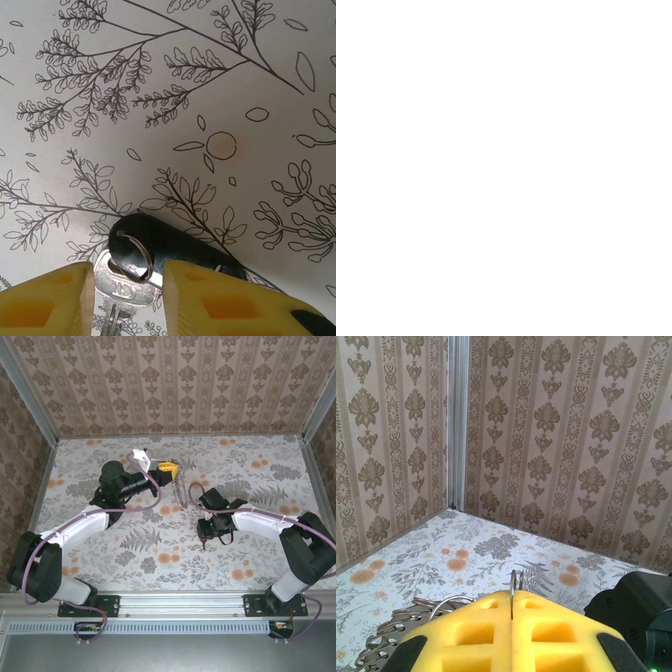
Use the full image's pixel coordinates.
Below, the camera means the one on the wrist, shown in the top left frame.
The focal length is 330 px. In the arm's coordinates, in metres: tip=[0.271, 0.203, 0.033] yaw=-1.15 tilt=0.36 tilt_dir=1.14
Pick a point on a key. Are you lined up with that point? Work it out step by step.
Key: at (122, 289)
Going straight down, the gripper lands at: (138, 251)
Error right in the image ≈ -0.007 m
Error up in the image ≈ -0.018 m
Image right, in the arm's axes = (cos(yaw), sin(yaw)) = (cos(-1.15), sin(-1.15)) = (0.408, -0.913)
Image up, in the arm's axes = (-sin(yaw), cos(yaw)) = (0.913, 0.408)
Move = error right · image right + error up · image up = -0.007 · (0.408, -0.913) + (-0.018) · (0.913, 0.408) = (-0.019, -0.001) m
New position = tip + move = (0.271, 0.203) + (-0.019, -0.001) = (0.252, 0.202) m
Distance to move = √((-0.019)² + (-0.001)²) = 0.019 m
Lined up (within 0.02 m)? 0.019 < 0.02, so yes
